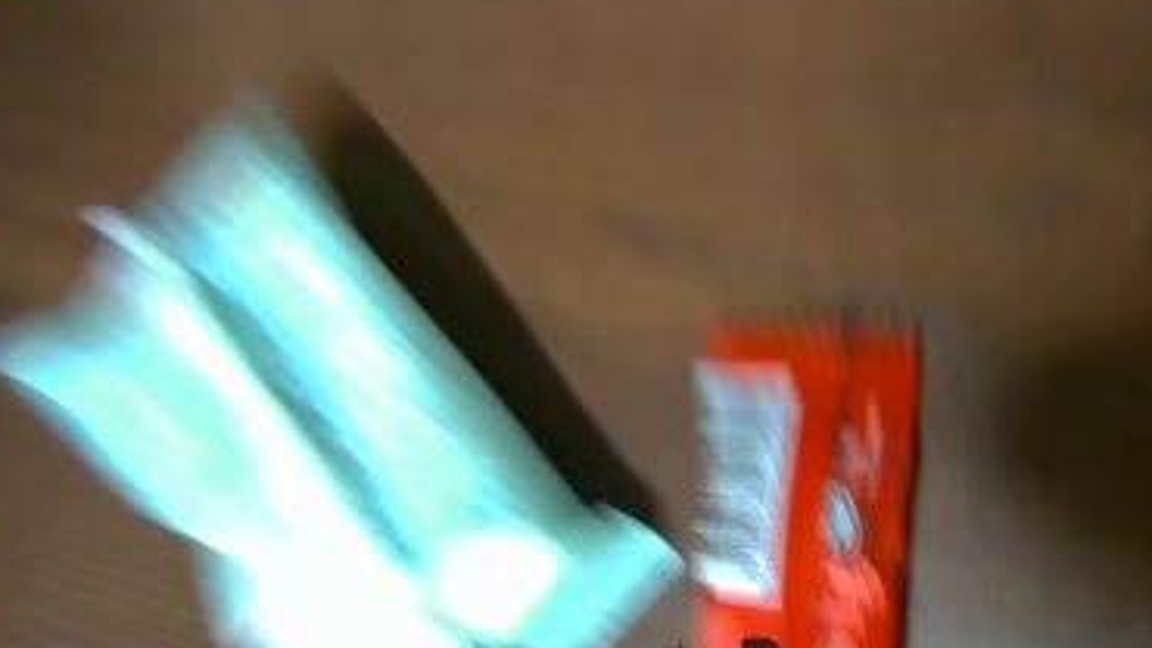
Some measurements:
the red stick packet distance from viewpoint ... 165 millimeters
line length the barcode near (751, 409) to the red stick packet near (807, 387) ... 10 millimeters
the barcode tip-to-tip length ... 38 millimeters
